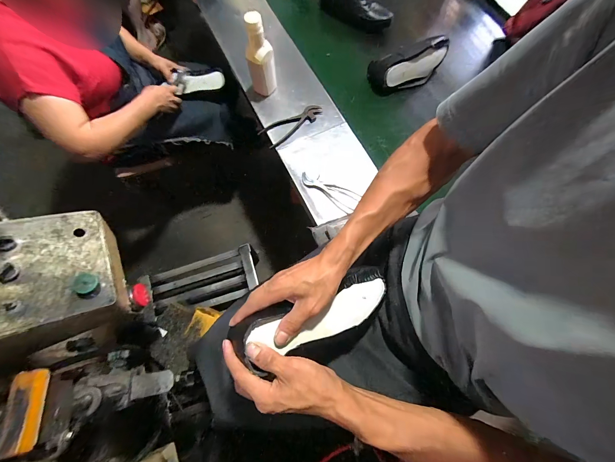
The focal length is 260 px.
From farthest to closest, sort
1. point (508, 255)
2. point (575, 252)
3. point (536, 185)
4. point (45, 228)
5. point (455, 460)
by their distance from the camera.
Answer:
1. point (45, 228)
2. point (455, 460)
3. point (508, 255)
4. point (536, 185)
5. point (575, 252)

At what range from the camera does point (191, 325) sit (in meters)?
0.895

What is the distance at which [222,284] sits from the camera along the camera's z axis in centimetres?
107.8

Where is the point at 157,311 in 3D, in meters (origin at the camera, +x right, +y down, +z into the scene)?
(-0.588, 0.315, 1.036)

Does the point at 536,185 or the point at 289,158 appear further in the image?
the point at 289,158

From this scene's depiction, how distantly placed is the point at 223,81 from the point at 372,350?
98.7cm

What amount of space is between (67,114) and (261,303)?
0.768 metres

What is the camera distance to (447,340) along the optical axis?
0.352 metres

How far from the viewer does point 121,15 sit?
5.125ft

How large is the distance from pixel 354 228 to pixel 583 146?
22.6cm

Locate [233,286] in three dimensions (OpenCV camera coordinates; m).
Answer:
(-0.303, 0.230, 1.088)

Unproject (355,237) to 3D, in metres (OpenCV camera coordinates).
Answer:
(0.066, 0.009, 0.361)

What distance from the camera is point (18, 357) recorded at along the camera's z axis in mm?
783

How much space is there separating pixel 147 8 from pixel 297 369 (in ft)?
7.814

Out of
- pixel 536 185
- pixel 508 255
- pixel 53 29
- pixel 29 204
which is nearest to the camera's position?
pixel 536 185

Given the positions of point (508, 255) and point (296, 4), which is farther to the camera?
point (296, 4)

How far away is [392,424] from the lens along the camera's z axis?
1.021ft

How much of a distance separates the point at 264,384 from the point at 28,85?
33.12 inches

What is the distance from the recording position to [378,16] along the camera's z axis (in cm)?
89.7

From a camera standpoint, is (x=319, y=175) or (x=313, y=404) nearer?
(x=313, y=404)

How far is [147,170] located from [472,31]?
134.5cm

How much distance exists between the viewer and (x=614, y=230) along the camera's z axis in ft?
0.588

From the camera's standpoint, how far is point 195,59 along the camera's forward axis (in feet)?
6.974
